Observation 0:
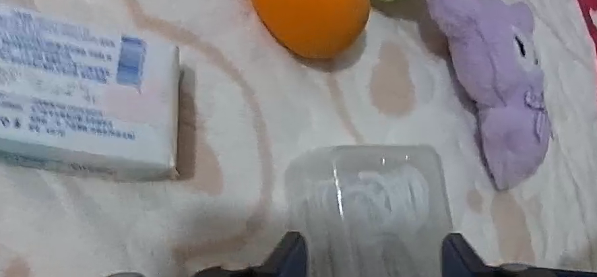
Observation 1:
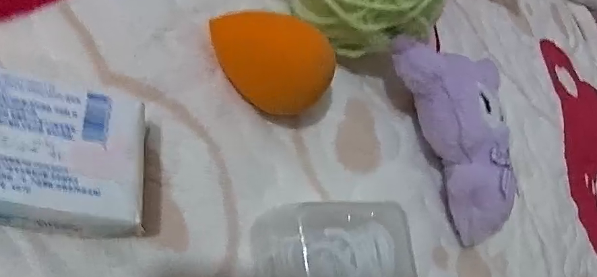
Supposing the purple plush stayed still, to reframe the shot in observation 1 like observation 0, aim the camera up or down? down
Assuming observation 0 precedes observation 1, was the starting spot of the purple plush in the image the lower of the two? no
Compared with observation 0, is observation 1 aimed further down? no
